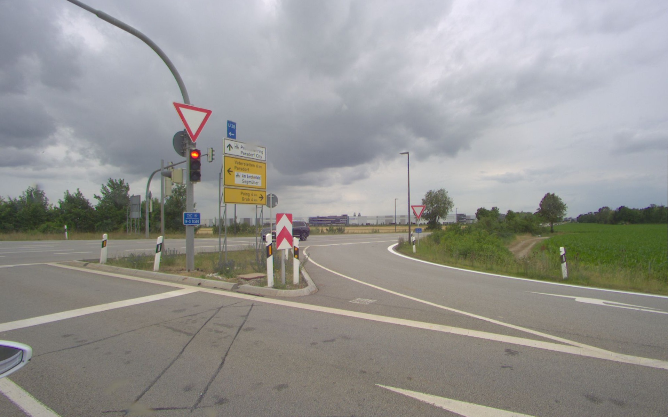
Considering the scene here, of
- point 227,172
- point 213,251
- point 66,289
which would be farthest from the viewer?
point 213,251

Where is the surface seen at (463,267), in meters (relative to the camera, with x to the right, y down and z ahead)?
(5.27, 2.05, 13.92)

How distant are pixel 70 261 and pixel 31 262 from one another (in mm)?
1054

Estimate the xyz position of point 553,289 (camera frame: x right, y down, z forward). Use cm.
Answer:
(538, 177, 838)

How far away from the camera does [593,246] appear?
33.4 metres

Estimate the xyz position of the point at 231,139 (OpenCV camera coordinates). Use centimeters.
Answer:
(-378, -266, 1256)

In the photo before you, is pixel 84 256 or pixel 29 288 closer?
pixel 29 288

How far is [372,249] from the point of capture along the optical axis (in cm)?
2294

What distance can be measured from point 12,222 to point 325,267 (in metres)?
40.9

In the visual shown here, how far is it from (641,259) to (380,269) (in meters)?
22.5

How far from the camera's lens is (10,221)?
3605cm

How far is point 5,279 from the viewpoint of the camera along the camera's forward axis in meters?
8.47

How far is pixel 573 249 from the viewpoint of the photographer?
110 ft

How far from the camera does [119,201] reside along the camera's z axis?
4002 cm

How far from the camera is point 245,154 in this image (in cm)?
1307

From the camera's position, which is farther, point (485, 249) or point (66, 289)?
point (485, 249)

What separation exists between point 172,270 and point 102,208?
37.1 metres

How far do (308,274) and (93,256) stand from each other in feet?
32.7

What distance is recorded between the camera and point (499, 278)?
1056cm

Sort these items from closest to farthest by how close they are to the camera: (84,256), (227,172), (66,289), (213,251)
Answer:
(66,289)
(227,172)
(84,256)
(213,251)

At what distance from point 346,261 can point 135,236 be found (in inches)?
901

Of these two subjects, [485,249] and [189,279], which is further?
[485,249]

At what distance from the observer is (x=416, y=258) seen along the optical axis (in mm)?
17896
